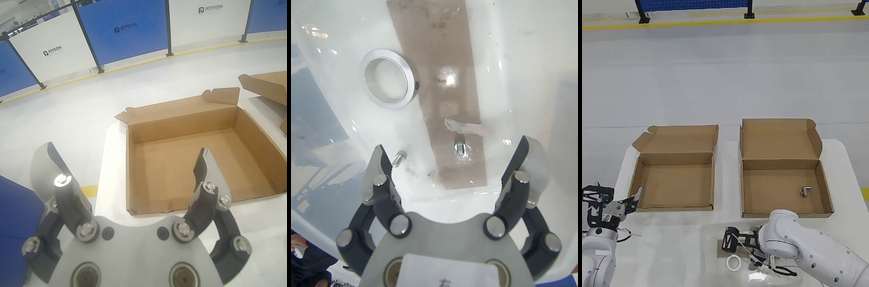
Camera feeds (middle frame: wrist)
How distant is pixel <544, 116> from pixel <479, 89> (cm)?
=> 7.5
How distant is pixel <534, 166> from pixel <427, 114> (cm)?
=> 10.2
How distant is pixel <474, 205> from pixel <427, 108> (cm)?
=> 17.3
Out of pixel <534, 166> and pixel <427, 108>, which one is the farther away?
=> pixel <427, 108>
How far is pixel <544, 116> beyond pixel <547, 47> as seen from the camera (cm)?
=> 2.9
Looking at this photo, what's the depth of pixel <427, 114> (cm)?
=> 13.7
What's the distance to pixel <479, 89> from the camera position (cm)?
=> 11.8
